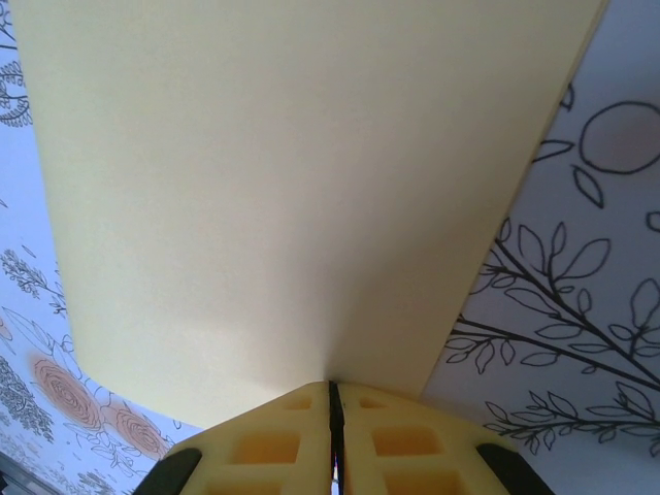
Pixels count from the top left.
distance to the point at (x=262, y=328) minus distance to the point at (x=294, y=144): 2 cm
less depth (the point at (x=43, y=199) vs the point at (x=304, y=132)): The point at (x=304, y=132)
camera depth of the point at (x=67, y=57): 8 cm
